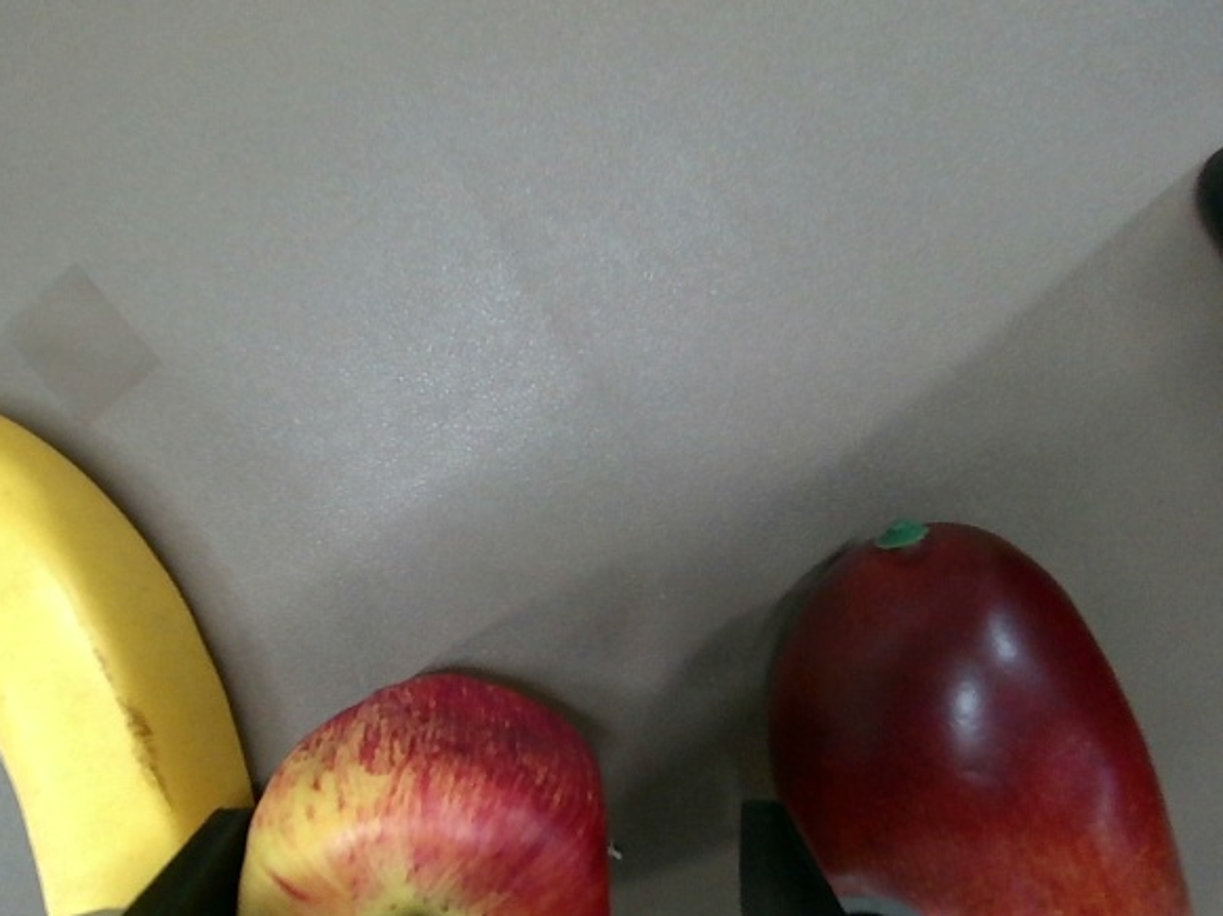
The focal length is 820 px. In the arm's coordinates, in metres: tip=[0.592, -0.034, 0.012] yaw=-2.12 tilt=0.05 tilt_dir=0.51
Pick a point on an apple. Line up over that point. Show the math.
Apple: pixel (428, 853)
Spot straight below the gripper: (504, 823)
Offset right in the picture: about -0.008 m
Offset up in the picture: about 0.010 m (measured in the arm's xy plane; from this camera angle, the point appears below the landing spot)
Picture right, in the arm's axes = (cos(yaw), sin(yaw)) = (cos(-2.12), sin(-2.12)) = (-0.522, -0.853)
Picture up, in the arm's axes = (-sin(yaw), cos(yaw)) = (0.853, -0.522)
Move = offset right * picture right + offset up * picture up = -0.008 * (-0.522, -0.853) + 0.010 * (0.853, -0.522) = (0.013, 0.002) m
Goal = tip + move = (0.592, -0.034) + (0.013, 0.002) = (0.605, -0.032) m
Distance to move = sqrt(0.013^2 + 0.002^2) = 0.013 m
Lined up before the move (within 0.02 m)? 0.013 < 0.02, so yes
